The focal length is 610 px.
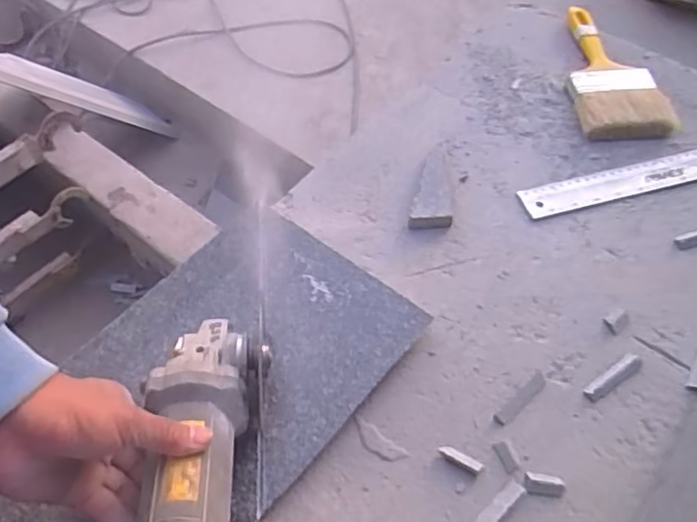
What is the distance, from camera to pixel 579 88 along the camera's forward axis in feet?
2.366

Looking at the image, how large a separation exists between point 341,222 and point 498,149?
20.7 centimetres

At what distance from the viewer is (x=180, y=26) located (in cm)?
191.5

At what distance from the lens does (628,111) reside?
68.4 centimetres

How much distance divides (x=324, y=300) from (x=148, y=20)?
5.612 ft

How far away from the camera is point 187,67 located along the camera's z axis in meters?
1.701

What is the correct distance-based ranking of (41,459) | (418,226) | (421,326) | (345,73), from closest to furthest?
(41,459) → (421,326) → (418,226) → (345,73)

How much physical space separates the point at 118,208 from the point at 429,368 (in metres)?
1.002

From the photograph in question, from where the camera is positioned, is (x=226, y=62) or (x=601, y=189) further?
(x=226, y=62)

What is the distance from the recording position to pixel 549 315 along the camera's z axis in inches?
22.50

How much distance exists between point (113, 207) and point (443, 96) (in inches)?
34.00

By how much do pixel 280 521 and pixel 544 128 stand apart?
0.513 metres

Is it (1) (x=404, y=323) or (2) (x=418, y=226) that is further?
(2) (x=418, y=226)

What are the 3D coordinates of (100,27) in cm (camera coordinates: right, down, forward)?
(-78.2, -73.6, 189.2)

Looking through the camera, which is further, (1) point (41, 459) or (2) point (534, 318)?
(2) point (534, 318)

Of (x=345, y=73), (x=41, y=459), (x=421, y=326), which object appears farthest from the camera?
(x=345, y=73)

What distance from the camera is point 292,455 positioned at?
47.3 cm

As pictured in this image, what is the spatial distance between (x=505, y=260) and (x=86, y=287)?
118.6 cm

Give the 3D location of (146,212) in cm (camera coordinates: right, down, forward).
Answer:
(-44.2, -10.7, 132.3)

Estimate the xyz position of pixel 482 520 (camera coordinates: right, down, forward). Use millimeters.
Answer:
(101, 195, 463)

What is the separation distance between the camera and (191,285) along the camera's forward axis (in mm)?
566

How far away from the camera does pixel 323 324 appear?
1.775 ft

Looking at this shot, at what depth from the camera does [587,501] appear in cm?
47.5
